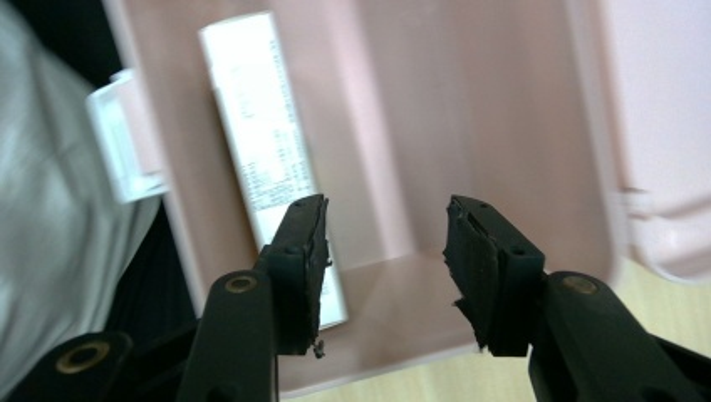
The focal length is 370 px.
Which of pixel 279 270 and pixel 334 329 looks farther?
pixel 334 329

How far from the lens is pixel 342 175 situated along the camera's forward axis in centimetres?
25.2

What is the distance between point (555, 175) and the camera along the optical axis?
155 millimetres

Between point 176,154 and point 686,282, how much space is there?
0.200m

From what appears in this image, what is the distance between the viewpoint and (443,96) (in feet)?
0.813

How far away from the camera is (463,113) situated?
9.64 inches

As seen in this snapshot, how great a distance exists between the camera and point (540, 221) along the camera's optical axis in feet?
0.563

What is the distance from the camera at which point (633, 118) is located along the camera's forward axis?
15.5 cm

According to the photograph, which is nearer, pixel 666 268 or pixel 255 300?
pixel 255 300

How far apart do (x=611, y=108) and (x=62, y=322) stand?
0.374 meters

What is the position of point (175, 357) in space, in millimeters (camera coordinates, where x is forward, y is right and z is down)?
(66, -33, 29)

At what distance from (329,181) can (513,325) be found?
0.190 meters

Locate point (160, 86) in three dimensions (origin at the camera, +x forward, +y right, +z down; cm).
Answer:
(13.1, -7.0, -4.1)

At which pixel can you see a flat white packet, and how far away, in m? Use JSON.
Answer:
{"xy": [259, 143], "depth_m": 0.156}

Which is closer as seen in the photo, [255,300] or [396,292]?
[255,300]

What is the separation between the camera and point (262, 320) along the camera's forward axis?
0.061 metres

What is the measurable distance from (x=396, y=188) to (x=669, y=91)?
5.93 inches

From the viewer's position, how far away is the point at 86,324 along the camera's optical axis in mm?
293
